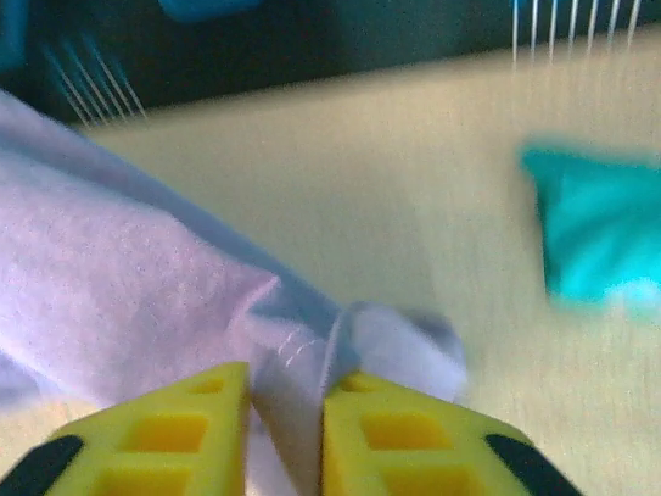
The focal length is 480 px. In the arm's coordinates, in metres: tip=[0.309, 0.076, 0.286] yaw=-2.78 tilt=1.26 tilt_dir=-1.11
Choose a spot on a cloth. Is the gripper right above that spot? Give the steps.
Cloth: pixel (48, 273)
Where the gripper would land: (280, 385)
Offset right in the image ≈ -0.066 m
Offset up in the image ≈ 0.040 m
Image right, in the arm's axes = (cos(yaw), sin(yaw)) = (cos(-2.78), sin(-2.78)) = (-0.935, -0.354)
Image up, in the arm's axes = (-sin(yaw), cos(yaw)) = (0.354, -0.935)
Move = offset right * image right + offset up * image up = -0.066 * (-0.935, -0.354) + 0.040 * (0.354, -0.935) = (0.076, -0.014) m
New position = tip + move = (0.309, 0.076) + (0.076, -0.014) = (0.385, 0.062) m
Length of the move = sqrt(0.076^2 + (-0.014)^2) = 0.077 m
Lined up (within 0.02 m)? 0.077 >= 0.02, so no
